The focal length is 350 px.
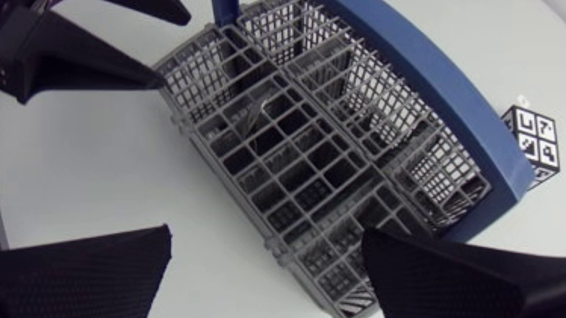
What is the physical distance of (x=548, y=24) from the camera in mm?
414

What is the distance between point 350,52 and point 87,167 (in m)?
0.291

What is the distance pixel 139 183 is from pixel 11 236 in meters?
0.183

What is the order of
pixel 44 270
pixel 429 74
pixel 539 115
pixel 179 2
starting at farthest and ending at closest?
1. pixel 539 115
2. pixel 179 2
3. pixel 429 74
4. pixel 44 270

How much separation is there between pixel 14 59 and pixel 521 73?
0.515 m

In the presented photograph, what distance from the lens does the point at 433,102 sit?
0.113m

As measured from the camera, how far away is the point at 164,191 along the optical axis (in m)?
0.320

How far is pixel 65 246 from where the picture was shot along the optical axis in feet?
0.207

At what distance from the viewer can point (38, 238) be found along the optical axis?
0.981ft

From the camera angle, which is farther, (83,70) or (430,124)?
(430,124)

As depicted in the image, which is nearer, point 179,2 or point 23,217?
point 179,2

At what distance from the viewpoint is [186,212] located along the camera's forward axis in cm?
31.3

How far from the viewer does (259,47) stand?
238 millimetres

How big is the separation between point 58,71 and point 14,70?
33 millimetres

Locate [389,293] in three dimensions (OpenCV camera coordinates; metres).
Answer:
(0.029, 0.037, 0.086)

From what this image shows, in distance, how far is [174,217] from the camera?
0.311 m

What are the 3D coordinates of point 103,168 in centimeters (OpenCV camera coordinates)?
(-19.0, 1.2, 33.1)

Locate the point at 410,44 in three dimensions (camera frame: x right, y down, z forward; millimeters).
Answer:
(47, -41, 114)

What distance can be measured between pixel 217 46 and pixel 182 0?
9.66 inches

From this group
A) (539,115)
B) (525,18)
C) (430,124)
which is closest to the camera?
(430,124)

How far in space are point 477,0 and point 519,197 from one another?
0.462 metres

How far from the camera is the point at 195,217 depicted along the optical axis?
0.310m
